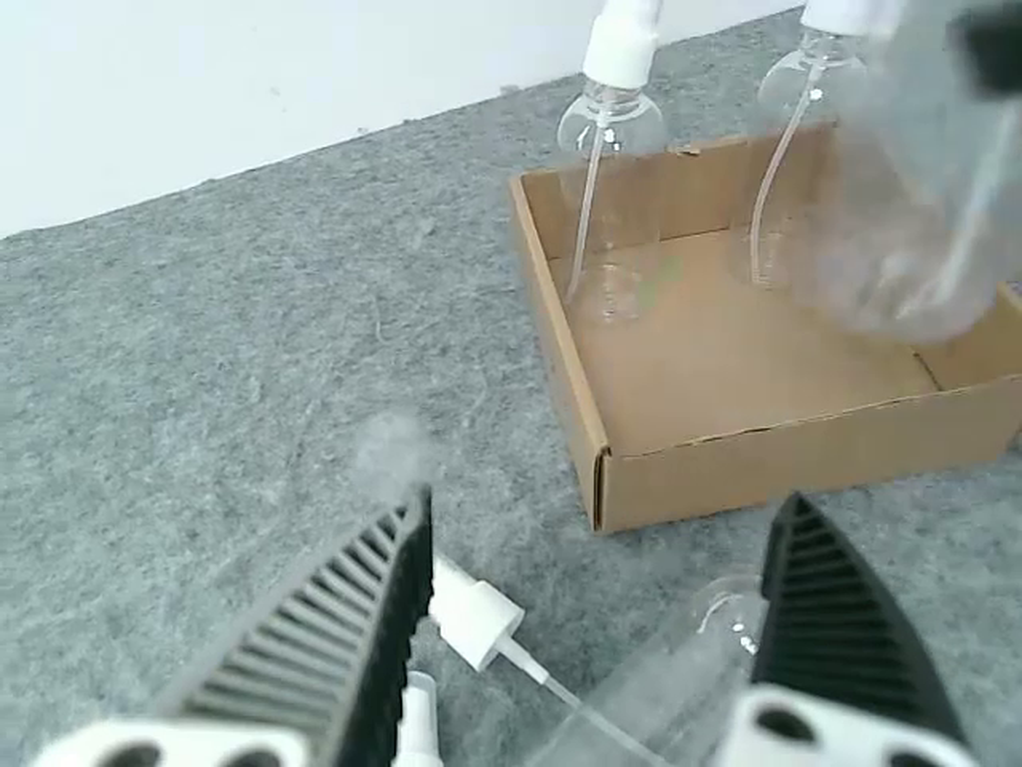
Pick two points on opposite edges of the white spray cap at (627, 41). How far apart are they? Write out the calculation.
Real size ≈ 2.2 cm
Opposite edges: (591, 32), (654, 48)
Size in pixels = √((654 − 591)² + (48 − 32)²) = 65 px
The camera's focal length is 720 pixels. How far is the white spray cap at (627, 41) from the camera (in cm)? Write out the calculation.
Distance from the camera = focal length × real size / size in pixels = 720 × 2.2 / 65 = 24.4 cm
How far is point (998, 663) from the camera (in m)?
0.218
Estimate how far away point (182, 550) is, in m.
0.271
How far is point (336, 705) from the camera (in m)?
0.079
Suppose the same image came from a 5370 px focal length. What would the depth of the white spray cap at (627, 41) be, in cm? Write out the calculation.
Distance from the camera = focal length × real size / size in pixels = 5370 × 2.2 / 65 = 181.8 cm
